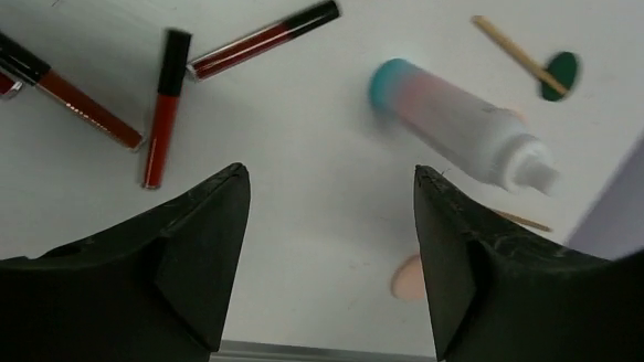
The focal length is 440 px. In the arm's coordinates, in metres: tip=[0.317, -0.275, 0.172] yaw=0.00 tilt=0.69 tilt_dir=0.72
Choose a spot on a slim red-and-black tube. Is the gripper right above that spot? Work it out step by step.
Slim red-and-black tube: pixel (178, 43)
Spot straight below the gripper: (208, 61)
Offset right in the image ≈ -0.016 m
Offset up in the image ≈ 0.015 m
Image right, in the arm's axes = (cos(yaw), sin(yaw)) = (cos(0.00), sin(0.00)) = (1.000, 0.000)
Image up, in the arm's axes = (-sin(yaw), cos(yaw)) = (0.000, 1.000)
Move = offset right × image right + offset up × image up = -0.016 × (1.000, 0.000) + 0.015 × (0.000, 1.000) = (-0.016, 0.015) m
Target = tip + move = (0.317, -0.275) + (-0.016, 0.015) = (0.301, -0.260) m
Distance to move = √((-0.016)² + 0.015²) = 0.022 m
Lined up (within 0.02 m)? 0.022 ≥ 0.02, so no
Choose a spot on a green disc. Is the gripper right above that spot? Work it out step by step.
Green disc: pixel (563, 66)
Spot straight below the gripper: (208, 61)
Offset right in the image ≈ 0.345 m
Offset up in the image ≈ -0.057 m
Image right, in the arm's axes = (cos(yaw), sin(yaw)) = (cos(0.00), sin(0.00)) = (1.000, 0.000)
Image up, in the arm's axes = (-sin(yaw), cos(yaw)) = (0.000, 1.000)
Move = offset right × image right + offset up × image up = 0.345 × (1.000, 0.000) + (-0.057) × (0.000, 1.000) = (0.345, -0.057) m
Target = tip + move = (0.317, -0.275) + (0.345, -0.057) = (0.662, -0.332) m
Distance to move = √(0.345² + (-0.057)²) = 0.350 m
Lined up (within 0.02 m)? 0.350 ≥ 0.02, so no
